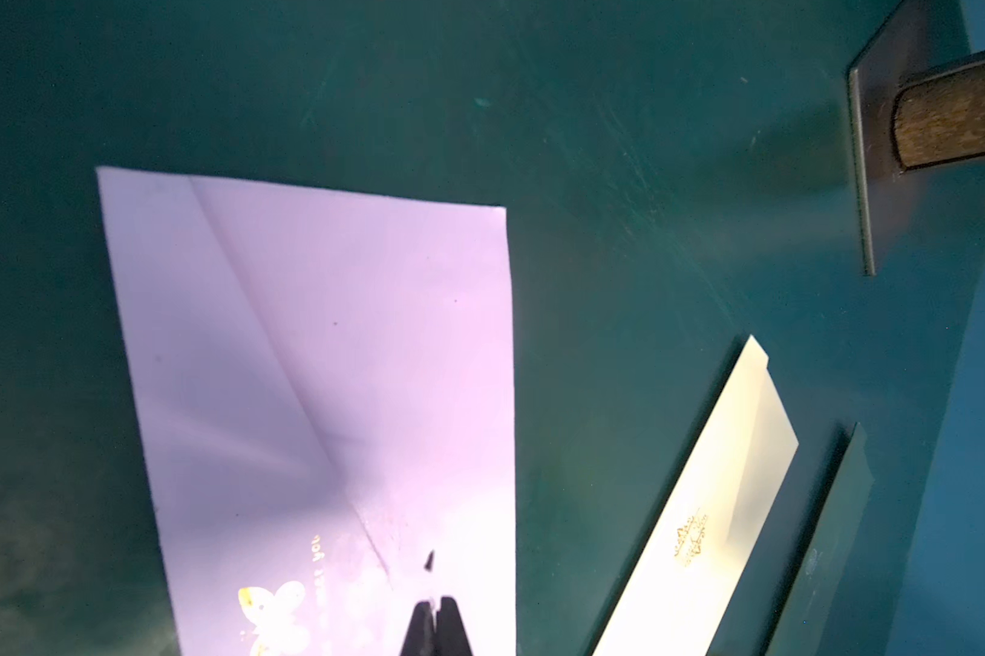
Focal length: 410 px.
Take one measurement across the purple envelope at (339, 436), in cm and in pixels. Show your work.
Actual size: about 11.2 cm
Endpoints: (141, 439), (514, 435)
Apparent size = sqrt((514 - 141)^2 + (439 - 435)^2) = 373 px
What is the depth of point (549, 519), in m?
0.166
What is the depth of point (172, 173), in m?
0.092
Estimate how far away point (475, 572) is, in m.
0.151
